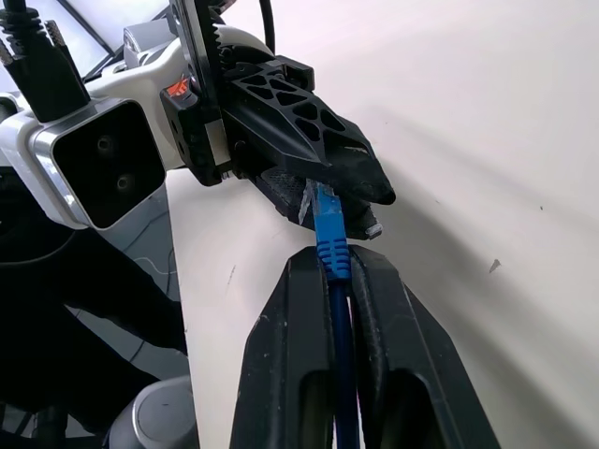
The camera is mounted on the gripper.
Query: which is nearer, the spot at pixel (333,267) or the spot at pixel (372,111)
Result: The spot at pixel (333,267).
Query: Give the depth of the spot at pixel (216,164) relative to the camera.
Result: 6 inches.
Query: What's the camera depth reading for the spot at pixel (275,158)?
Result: 5 inches.
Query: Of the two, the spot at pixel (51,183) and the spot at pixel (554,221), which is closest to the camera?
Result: The spot at pixel (51,183).
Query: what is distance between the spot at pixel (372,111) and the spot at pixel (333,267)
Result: 8 inches.
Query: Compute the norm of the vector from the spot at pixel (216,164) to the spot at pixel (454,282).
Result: 5 inches.
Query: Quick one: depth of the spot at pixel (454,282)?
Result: 7 inches.
